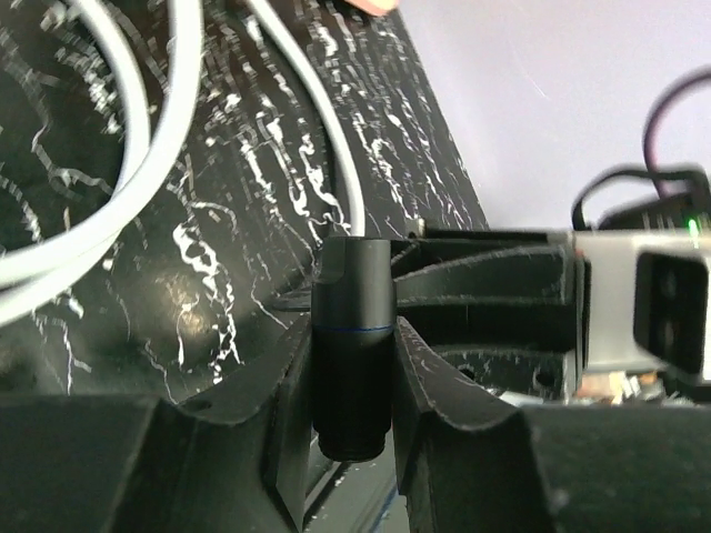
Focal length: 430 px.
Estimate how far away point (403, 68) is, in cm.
67.4
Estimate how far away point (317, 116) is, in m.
0.470
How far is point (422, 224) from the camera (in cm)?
24.2
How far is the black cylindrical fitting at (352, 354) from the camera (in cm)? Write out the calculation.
True span ≈ 6.1 cm
Opposite edges: (352, 237), (352, 461)
Apparent span = 461 - 237 = 224 px
Depth = focal length · true span / apparent span = 430 · 6.1 / 224 = 11.7 cm
